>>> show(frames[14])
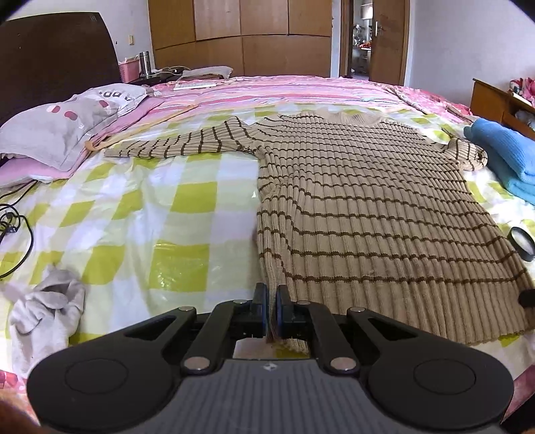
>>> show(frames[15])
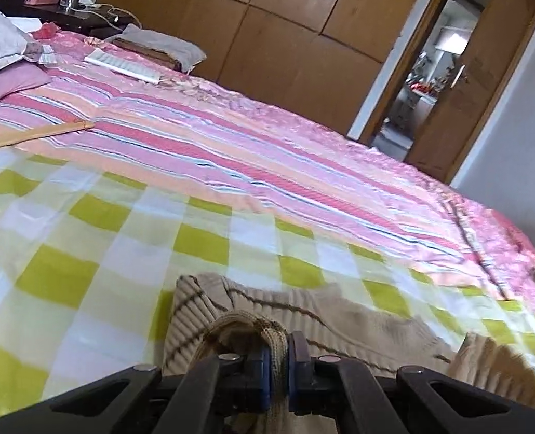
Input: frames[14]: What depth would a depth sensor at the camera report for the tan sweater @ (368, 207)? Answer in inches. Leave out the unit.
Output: 10.8
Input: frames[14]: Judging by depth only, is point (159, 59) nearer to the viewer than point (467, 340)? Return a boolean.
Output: false
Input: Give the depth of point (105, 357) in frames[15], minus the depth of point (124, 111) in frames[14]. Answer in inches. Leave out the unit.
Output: -16.3
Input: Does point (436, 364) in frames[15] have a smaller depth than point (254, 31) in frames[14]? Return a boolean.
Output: true
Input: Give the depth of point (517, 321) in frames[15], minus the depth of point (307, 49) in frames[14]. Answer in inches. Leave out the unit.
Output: -51.1
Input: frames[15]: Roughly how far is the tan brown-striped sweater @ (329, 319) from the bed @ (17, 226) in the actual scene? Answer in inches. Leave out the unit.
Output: 11.8
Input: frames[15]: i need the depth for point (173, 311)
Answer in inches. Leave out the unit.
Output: 10.7
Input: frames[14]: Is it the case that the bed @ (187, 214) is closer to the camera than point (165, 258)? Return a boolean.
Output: false
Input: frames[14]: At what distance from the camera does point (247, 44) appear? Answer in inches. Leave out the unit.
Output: 70.8
